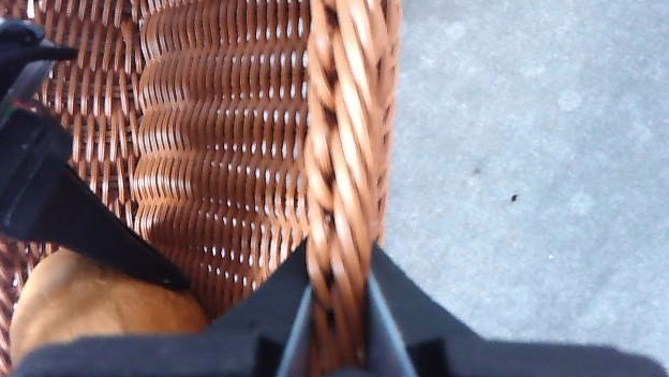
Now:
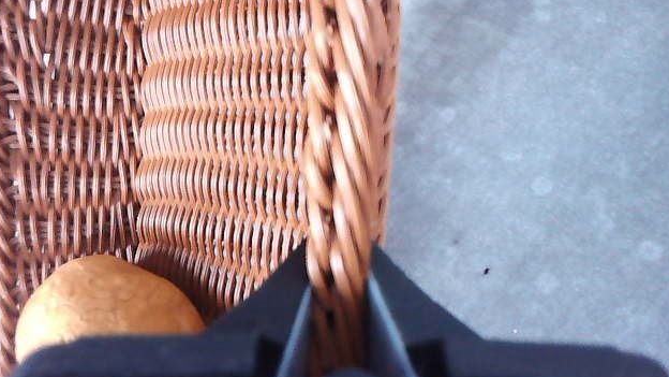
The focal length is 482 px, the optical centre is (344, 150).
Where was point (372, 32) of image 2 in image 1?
moved
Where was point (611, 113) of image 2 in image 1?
[642, 10]
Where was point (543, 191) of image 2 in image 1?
[570, 106]
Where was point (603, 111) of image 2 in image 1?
[633, 9]
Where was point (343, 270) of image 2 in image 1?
moved
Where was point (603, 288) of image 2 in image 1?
[643, 202]
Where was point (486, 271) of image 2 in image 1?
[513, 198]
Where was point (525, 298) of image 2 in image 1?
[559, 221]
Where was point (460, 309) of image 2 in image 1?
[488, 241]
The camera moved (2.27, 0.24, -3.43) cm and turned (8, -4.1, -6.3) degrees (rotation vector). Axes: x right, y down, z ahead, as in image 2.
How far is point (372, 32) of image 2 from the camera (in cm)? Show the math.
In image 1: it moved, so can't triangulate
Estimated depth ≈ 9.4 cm
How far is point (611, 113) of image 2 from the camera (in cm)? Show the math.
In image 1: (642, 10)
Lens distortion: small
Corrected for the turn = (642, 10) rotated by (-8, 4.1, 6.3) degrees = (694, 111)
Parallax in x = 694 − 611 = 83 px
Pixels from centre = 694 − 344 = 350 px
Depth = (focal length × move right − pixels from centre × move ahead) ÷ parallax = (482 × 2.27 − 350 × (-3.43)) ÷ 83 = (1094.14 − (-1200.5)) ÷ 83 = 2294.64 ÷ 83 = 27.6 cm
